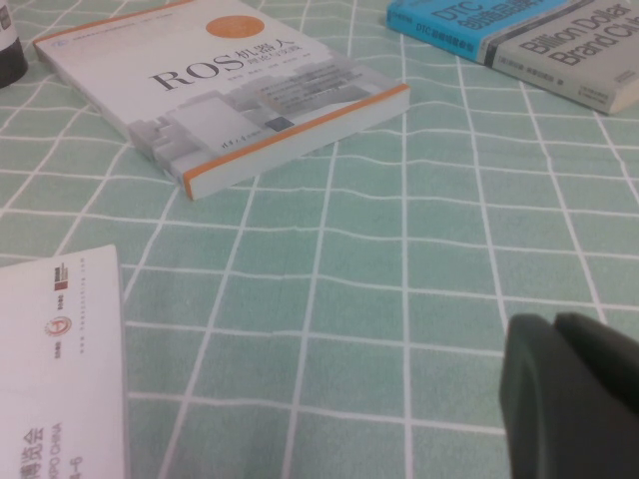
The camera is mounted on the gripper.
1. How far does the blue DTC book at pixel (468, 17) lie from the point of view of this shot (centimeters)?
About 52.5 centimeters
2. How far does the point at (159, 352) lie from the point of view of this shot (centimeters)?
About 27.3 centimeters
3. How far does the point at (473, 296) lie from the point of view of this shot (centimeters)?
About 30.0 centimeters
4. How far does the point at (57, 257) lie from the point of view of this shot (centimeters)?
About 30.0 centimeters
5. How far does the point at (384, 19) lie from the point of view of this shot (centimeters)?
About 57.2 centimeters
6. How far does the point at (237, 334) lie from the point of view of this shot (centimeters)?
About 28.1 centimeters
